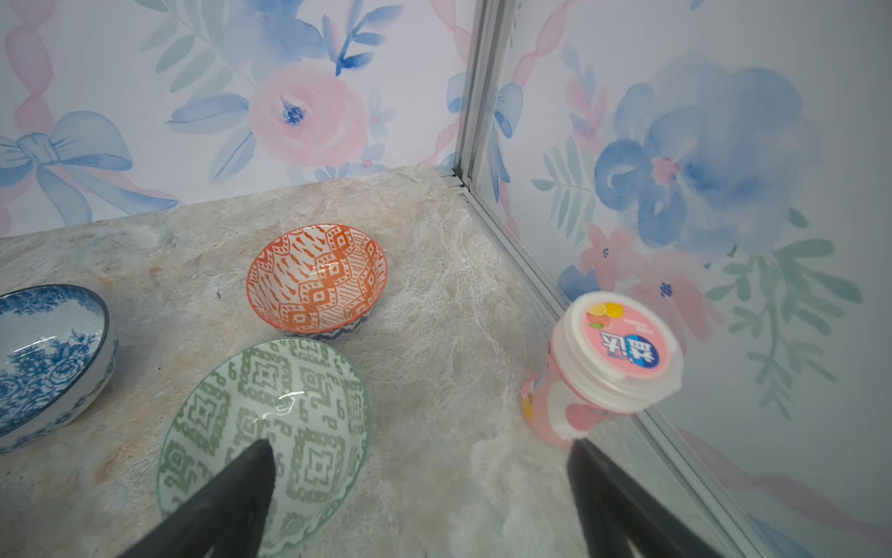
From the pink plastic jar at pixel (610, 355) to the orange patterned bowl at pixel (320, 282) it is 25.6 cm.
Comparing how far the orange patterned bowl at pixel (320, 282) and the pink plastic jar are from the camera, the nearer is the pink plastic jar.
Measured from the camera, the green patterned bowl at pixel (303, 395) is 24.1 cm away.
